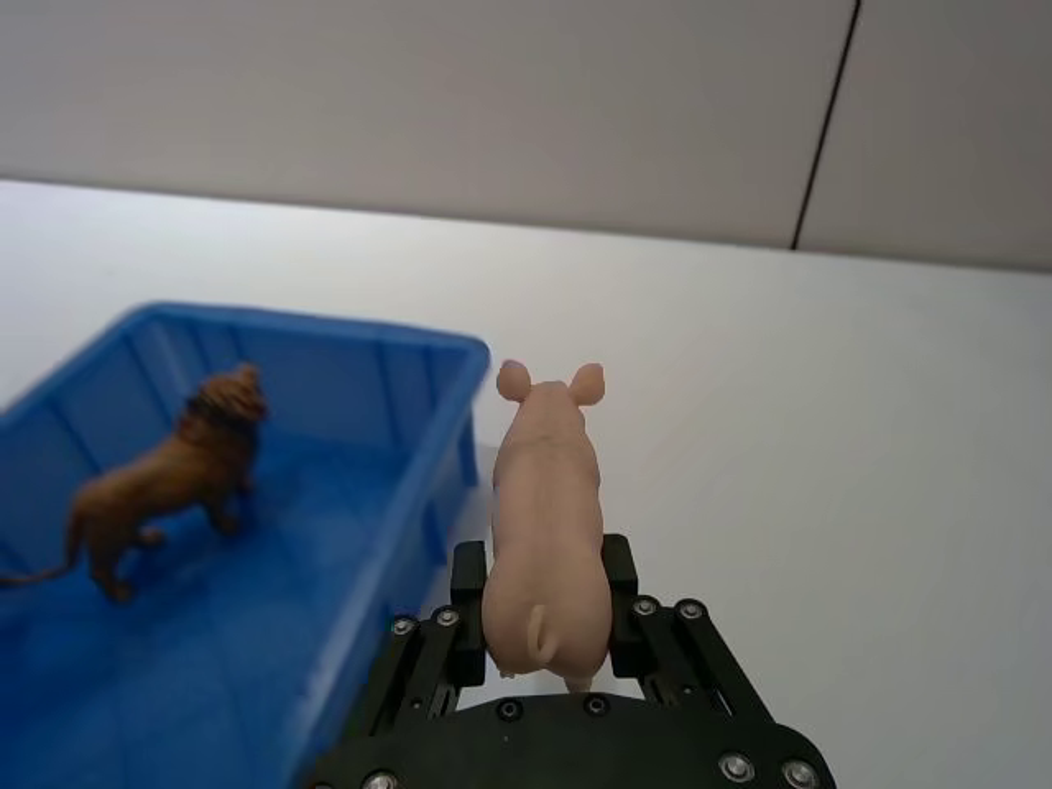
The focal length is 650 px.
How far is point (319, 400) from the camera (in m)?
0.316
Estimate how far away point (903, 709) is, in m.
0.230
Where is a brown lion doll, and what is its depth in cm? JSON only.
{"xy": [161, 484], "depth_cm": 25.3}
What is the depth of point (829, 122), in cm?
44.2
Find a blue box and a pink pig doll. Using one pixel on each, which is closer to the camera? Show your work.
Blue box: at (413, 477), depth ≈ 22.5 cm
Pink pig doll: at (543, 512), depth ≈ 15.8 cm
Comparison: 15.8 < 22.5
Closer to the camera: pink pig doll
